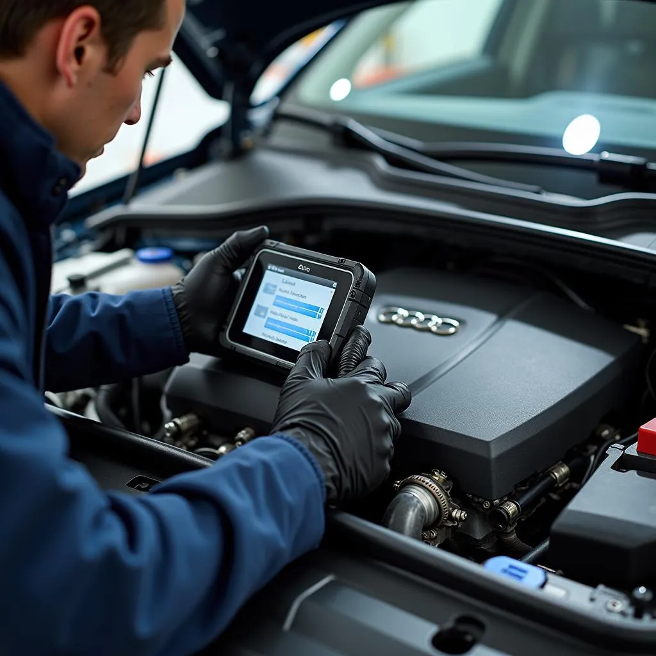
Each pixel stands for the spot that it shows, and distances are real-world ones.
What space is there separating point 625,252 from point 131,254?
0.97 m

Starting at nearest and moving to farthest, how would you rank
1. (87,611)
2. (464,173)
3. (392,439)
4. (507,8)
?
(87,611) → (392,439) → (464,173) → (507,8)

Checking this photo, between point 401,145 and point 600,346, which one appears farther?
point 401,145

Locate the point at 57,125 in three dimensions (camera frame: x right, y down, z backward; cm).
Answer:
(-27, -20, -82)

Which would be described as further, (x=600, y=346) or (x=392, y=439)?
(x=600, y=346)

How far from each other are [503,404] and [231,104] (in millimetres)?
1139

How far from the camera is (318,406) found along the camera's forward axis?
93cm

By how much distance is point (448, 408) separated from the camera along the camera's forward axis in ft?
3.43

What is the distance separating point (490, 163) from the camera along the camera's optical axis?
1.55 m

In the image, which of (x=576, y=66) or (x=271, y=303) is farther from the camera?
(x=576, y=66)

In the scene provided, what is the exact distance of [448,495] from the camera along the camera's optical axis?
99 cm

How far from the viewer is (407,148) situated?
1.65 m

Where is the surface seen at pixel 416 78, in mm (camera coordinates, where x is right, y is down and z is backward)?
(203, -572, -1902)

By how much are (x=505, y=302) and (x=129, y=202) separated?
0.92m

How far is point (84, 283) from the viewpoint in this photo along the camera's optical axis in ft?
5.09

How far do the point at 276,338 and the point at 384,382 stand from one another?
8.1 inches

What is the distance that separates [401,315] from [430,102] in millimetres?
701

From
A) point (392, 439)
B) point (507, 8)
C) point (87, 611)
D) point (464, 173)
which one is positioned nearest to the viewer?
point (87, 611)

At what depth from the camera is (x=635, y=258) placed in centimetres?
117

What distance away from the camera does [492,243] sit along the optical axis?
134cm

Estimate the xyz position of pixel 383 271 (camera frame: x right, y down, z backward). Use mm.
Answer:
(105, -106, -1567)

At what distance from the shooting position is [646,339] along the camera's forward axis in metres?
1.32

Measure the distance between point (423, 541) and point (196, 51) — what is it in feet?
4.00
